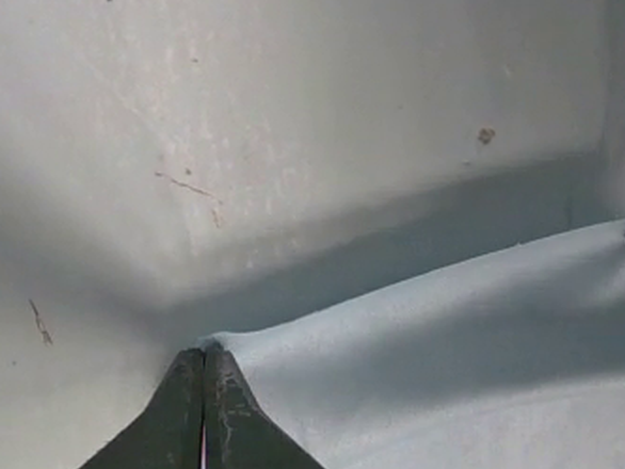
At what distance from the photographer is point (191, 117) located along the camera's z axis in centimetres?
13.7

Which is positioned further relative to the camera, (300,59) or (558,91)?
(558,91)

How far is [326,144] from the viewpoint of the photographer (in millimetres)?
154

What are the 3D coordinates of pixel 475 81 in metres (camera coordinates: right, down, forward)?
(0.034, -0.033, 0.166)

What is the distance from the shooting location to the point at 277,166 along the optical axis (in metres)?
0.150

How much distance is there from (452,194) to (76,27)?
93 millimetres

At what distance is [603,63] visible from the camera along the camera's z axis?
0.181m

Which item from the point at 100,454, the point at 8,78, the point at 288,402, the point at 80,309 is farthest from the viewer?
the point at 288,402

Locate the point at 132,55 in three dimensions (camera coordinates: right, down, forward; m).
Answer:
(-0.032, -0.032, 0.128)

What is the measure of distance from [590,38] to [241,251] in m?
0.093

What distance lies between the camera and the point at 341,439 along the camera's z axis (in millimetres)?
179

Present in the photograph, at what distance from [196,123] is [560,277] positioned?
4.25 inches

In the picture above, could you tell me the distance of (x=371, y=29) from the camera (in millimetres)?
149

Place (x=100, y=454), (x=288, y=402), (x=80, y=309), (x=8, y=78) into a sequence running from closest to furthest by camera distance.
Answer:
(x=100, y=454) < (x=8, y=78) < (x=80, y=309) < (x=288, y=402)

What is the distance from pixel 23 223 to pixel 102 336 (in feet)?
0.097

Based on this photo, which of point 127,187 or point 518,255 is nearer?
point 127,187

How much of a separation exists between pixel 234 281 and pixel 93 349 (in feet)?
0.107

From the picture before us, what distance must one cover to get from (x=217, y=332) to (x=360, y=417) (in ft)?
0.148

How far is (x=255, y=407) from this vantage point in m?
0.109

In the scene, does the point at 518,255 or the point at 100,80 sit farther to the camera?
the point at 518,255

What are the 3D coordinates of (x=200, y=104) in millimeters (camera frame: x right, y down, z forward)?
(-21, -24, 137)

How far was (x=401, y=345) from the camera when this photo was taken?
182 millimetres

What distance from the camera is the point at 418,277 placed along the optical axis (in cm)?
17.7
